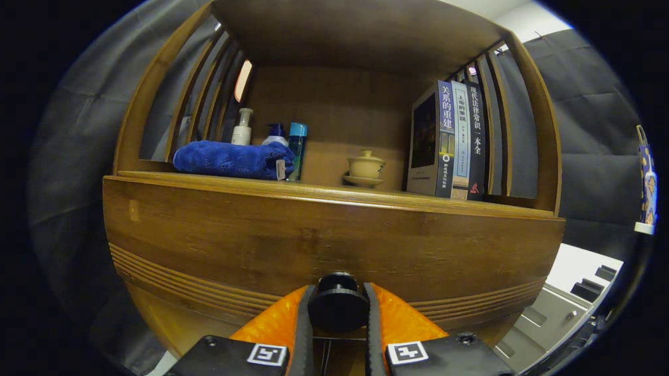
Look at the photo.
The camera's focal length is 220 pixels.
### Tell me how far into the scene the lidded beige teacup located at (365, 168) sits, measured from the camera.
47.6cm

### Tell me how far into the scene the pale pump bottle located at (241, 127) sits, measured from the camera.
51.2cm

### Tell me how far into the scene the folded blue towel located at (232, 159) sits, measured from the camera.
29.5cm

### Tell me how far into the scene the spot at (266, 178) sits, measured from the camera.
31.8cm

### Tell me how far into the scene the spot at (228, 174) sits, measured from the camera.
29.6cm

### Tell me how far into the scene the spot at (487, 163) sits, measured from the camera.
34.3cm

### What distance separates the spot at (492, 90) from the camera?
33.7cm

